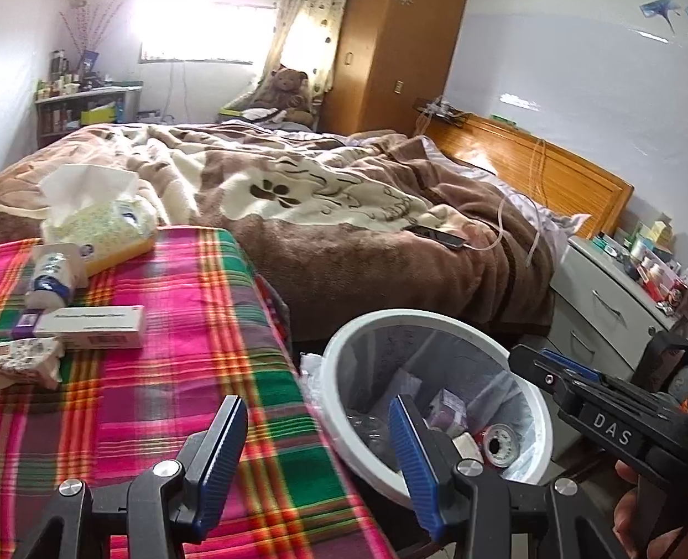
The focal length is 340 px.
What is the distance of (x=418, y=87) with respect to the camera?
1.914m

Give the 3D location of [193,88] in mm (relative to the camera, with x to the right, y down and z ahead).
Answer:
(-1099, -1497, 2118)

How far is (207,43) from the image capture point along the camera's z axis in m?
1.966

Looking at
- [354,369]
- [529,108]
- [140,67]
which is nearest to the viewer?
[354,369]

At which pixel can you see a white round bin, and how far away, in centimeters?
(540, 413), 28.9 centimeters

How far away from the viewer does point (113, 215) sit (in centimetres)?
31.8

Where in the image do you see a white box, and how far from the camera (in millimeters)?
(95, 327), 223 millimeters

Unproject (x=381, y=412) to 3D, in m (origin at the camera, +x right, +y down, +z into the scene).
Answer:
(0.049, 0.164, 0.399)

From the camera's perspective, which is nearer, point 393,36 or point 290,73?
point 393,36

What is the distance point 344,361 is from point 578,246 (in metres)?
0.820

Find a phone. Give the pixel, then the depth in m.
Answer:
(435, 235), 0.817 m

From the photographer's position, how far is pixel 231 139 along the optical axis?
1.297 metres

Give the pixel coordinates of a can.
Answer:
(501, 443)

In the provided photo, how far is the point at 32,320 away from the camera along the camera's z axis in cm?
20.2

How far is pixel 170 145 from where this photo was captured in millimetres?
1045

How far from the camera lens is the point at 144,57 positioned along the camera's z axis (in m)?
1.812

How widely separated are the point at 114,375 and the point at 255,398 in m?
0.117

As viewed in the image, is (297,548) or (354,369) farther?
(354,369)

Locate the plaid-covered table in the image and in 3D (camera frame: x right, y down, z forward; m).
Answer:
[147,424], at (-0.136, 0.098, 0.192)

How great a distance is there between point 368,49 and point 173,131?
133.6 centimetres

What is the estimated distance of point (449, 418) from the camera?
0.330 m

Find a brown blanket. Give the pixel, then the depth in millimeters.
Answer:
(353, 214), 803 millimeters

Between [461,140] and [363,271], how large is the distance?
4.847 ft
